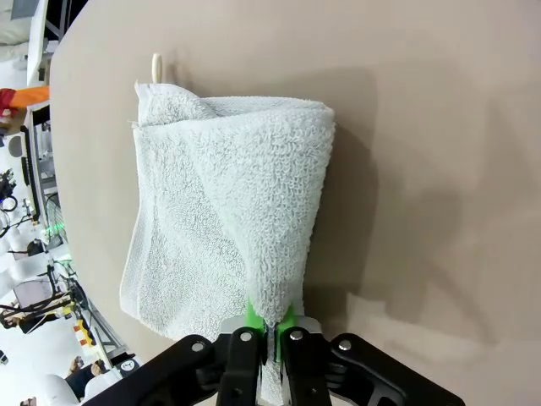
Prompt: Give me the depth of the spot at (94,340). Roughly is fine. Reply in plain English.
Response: 1.59 meters from the camera.

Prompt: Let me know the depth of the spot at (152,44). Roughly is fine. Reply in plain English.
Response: Looks like 0.21 meters.

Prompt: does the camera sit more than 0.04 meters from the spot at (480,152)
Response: yes

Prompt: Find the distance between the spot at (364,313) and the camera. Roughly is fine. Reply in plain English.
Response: That's 0.14 meters.

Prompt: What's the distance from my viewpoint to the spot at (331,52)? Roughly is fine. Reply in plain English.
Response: About 0.12 meters from the camera.

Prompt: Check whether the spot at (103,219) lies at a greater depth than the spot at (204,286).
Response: yes

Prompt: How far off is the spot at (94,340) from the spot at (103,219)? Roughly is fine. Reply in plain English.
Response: Roughly 1.71 meters.

